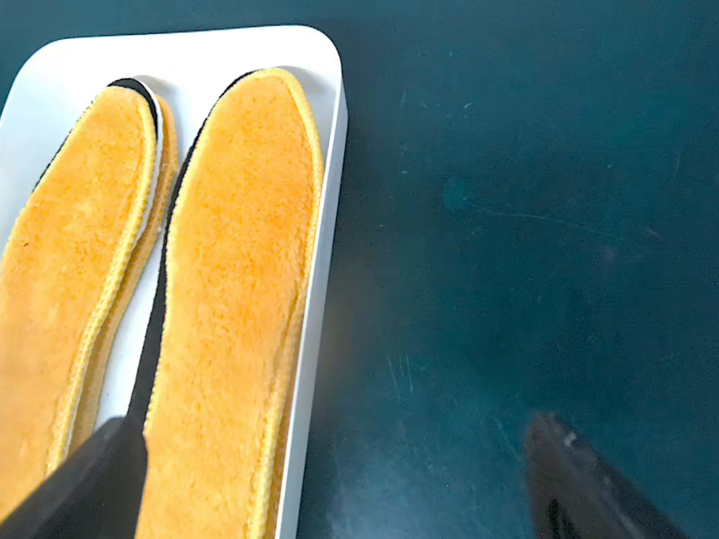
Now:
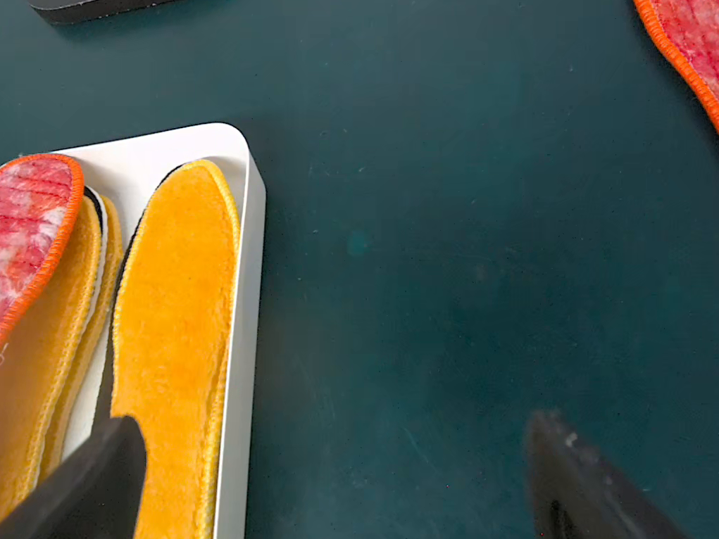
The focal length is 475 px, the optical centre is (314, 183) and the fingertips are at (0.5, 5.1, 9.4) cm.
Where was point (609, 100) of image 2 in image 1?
out of view
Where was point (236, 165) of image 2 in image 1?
[319, 82]
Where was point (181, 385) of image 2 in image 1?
[244, 332]
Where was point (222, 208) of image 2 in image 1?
[301, 132]
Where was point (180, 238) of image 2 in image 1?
[248, 160]
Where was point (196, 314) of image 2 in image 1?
[265, 253]
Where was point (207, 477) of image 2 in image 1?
[268, 439]
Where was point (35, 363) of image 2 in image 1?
[80, 277]
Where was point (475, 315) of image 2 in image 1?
[598, 304]
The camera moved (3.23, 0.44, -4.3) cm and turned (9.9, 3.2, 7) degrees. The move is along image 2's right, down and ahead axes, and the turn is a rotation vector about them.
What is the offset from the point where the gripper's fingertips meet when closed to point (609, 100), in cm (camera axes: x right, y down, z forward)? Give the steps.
Match in image 1: out of view, so can't triangulate
Depth ≈ 26.6 cm
Right of the camera ≈ 16.5 cm
Down from the camera ≈ -4.3 cm
Offset = (right, down, depth) - fingertips = (16.5, -4.3, 26.6) - (0.5, 5.1, 9.4) = (16.0, -9.4, 17.2) cm
Is that point where the fingertips would close? no
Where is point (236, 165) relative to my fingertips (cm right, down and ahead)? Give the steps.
Match in image 1: (319, 82)
Lens distortion: small
With the camera's turn undone = (319, 82) rotated by (-9.9, -3.2, -7) degrees = (285, 167)
Parallax in x = 285 - 236 = 49 px
Pixels from centre = 285 - 314 = -29 px
Depth = (focal length * move right - pixels from centre * move ahead) / parallax = (475 * 3.23 - (-29) * (-4.3)) / 49 = (1534.25 - 124.7) / 49 = 1409.55 / 49 = 28.8 cm
Right of the camera = (x - centre x) * depth / focal length = (236 - 314) * 28.8 / 475 = -4.7 cm
Down from the camera = (y - centre y) * depth / focal length = (165 - 183) * 28.8 / 475 = -1.1 cm
Offset = (right, down, depth) - fingertips = (-4.7, -1.1, 28.8) - (0.5, 5.1, 9.4) = (-5.2, -6.2, 19.4) cm
Is that point where the fingertips would close? no
